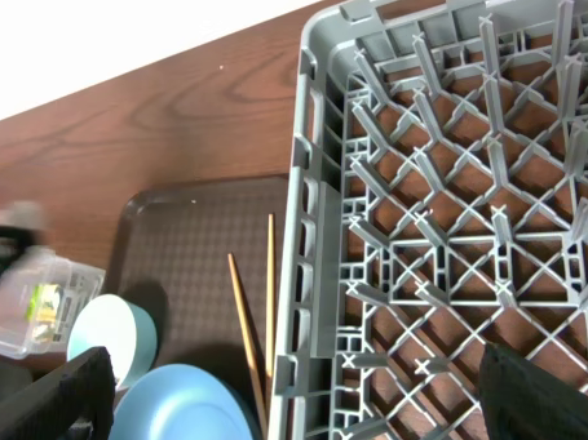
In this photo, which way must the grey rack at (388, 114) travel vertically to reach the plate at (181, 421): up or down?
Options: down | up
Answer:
down
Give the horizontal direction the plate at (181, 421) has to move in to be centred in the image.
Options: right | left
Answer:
right
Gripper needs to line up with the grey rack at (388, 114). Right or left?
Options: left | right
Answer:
right
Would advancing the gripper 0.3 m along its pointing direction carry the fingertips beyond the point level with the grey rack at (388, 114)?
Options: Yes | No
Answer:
No
